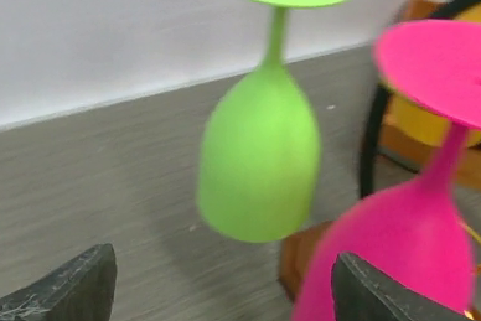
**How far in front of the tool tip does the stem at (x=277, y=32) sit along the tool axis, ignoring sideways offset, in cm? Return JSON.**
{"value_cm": 15.0}

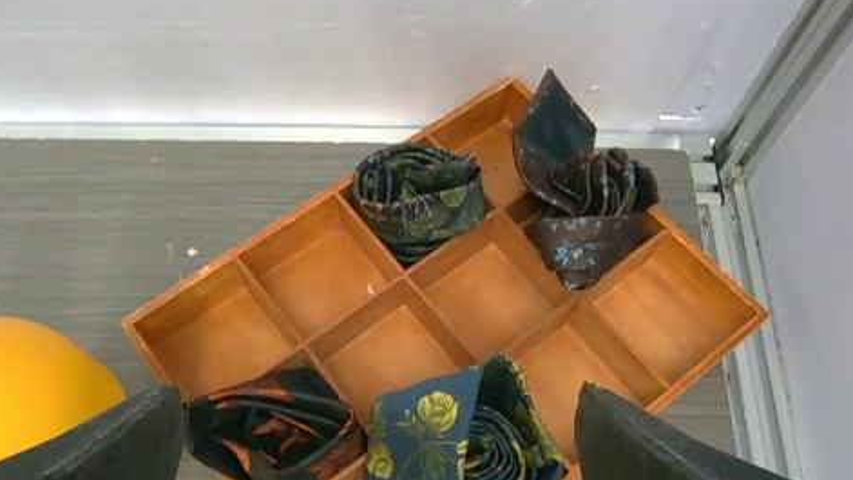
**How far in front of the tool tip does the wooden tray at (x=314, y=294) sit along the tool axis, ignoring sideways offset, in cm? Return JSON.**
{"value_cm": 26.7}

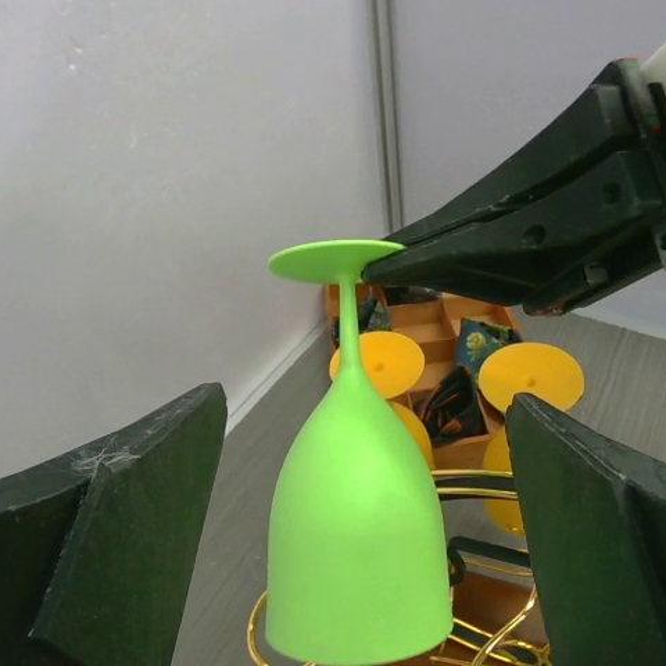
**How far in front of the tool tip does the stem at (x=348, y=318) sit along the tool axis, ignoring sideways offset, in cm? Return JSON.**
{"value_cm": 8.7}

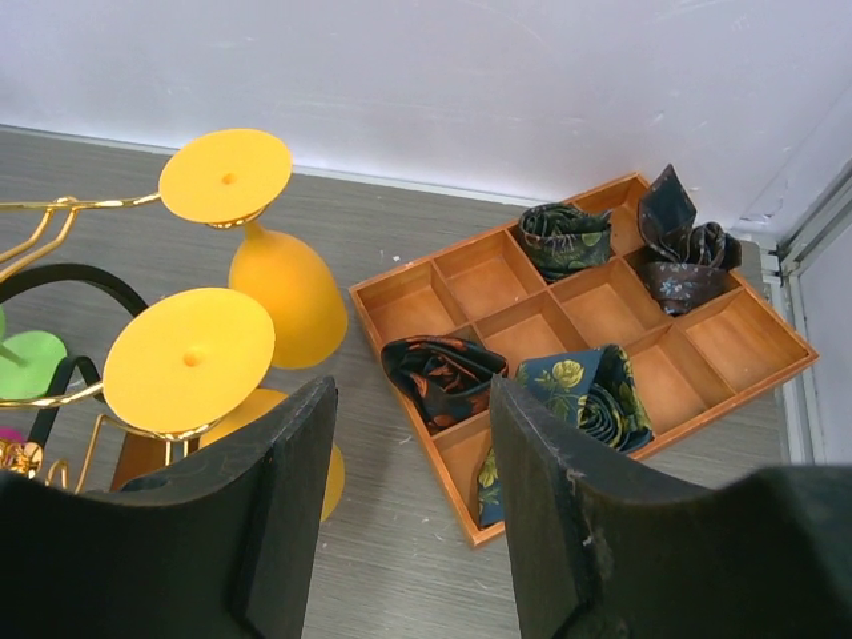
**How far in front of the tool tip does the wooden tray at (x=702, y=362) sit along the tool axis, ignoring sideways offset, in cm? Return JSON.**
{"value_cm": 18.9}

